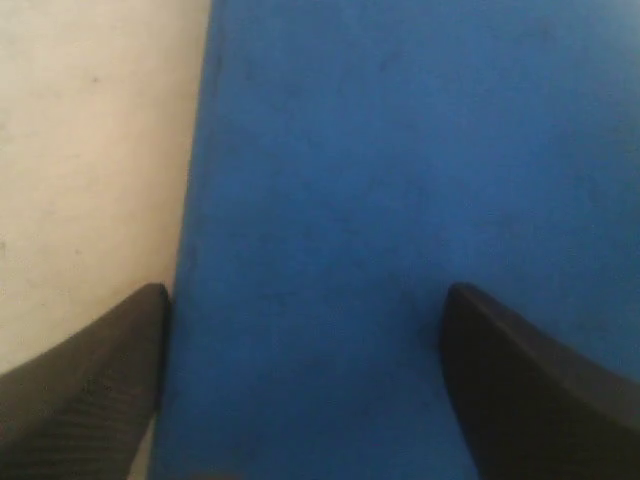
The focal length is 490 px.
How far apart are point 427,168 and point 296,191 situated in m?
0.04

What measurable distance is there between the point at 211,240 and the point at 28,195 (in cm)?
5.5

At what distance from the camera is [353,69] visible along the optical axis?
121 mm

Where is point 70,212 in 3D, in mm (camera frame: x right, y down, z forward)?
(-67, -1, 134)

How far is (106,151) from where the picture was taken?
13.9cm

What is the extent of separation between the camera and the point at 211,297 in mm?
113

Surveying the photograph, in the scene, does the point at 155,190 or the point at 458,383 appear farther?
the point at 155,190

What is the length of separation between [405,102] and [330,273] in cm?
4.7

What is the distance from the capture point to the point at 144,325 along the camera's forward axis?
10.1 cm

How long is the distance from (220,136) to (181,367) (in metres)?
0.05

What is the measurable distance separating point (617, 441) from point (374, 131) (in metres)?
0.08

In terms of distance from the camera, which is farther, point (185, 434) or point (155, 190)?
point (155, 190)

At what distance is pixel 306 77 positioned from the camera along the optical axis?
118mm

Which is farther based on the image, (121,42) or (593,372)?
(121,42)

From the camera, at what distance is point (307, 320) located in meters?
0.12

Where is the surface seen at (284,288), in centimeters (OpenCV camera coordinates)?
(-0.8, 1.7, 11.7)

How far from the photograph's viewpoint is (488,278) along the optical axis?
13.2cm

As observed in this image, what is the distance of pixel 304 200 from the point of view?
0.387 feet

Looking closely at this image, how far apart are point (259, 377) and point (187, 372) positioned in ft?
0.05

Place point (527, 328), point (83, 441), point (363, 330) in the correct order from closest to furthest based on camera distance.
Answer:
point (83, 441) < point (527, 328) < point (363, 330)

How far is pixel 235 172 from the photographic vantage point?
0.11 m

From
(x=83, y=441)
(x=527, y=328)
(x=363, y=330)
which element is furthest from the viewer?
(x=363, y=330)

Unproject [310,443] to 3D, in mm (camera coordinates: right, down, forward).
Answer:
(-2, 54, 120)
